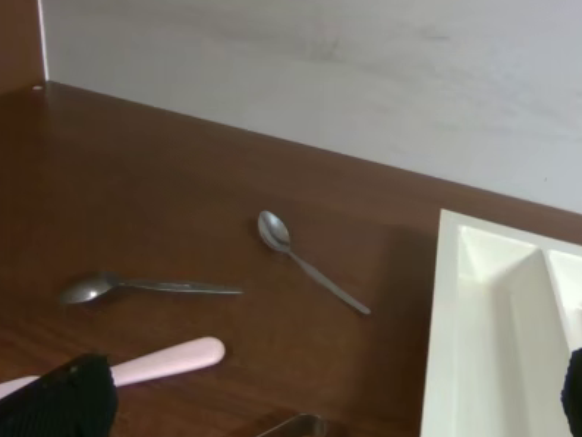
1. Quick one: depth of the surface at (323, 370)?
319 mm
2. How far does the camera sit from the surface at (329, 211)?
497 mm
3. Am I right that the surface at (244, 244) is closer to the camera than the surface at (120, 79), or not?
yes
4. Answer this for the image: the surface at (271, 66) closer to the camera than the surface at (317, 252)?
no
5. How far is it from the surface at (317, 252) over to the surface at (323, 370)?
133 mm
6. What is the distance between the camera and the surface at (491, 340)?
354 mm
